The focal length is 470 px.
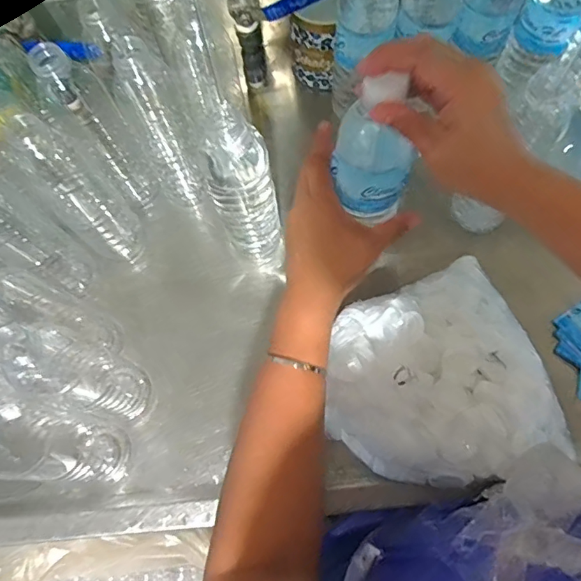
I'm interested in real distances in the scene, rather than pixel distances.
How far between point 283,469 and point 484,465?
0.205 m

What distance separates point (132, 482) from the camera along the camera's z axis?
1.574 ft

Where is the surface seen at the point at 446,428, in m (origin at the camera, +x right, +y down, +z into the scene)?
(0.140, 0.124, 0.425)

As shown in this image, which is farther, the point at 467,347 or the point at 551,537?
the point at 467,347

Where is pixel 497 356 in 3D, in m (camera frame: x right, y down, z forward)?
(0.189, 0.061, 0.433)

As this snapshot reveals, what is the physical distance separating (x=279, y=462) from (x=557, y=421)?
28.0cm

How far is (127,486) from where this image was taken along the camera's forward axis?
480 millimetres

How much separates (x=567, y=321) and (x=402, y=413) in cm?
22.3

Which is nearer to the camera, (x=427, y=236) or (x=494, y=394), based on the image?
(x=494, y=394)

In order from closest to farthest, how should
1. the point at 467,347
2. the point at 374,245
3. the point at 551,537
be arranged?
the point at 551,537 → the point at 374,245 → the point at 467,347

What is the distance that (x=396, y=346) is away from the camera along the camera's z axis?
1.399 feet

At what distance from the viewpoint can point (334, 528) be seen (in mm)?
587

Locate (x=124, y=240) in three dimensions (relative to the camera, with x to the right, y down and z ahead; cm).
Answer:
(-19.9, -6.0, 56.7)

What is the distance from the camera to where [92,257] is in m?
0.552

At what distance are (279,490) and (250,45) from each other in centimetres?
50.0

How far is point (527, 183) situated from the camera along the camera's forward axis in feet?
1.048

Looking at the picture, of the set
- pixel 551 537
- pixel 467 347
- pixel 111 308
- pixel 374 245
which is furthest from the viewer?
pixel 111 308

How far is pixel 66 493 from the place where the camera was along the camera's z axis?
49.3 centimetres

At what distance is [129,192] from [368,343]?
13.51 inches

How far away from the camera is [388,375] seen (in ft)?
1.388

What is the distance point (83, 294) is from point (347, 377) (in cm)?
33.8

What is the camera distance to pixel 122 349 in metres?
0.526

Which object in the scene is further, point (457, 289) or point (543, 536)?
point (457, 289)
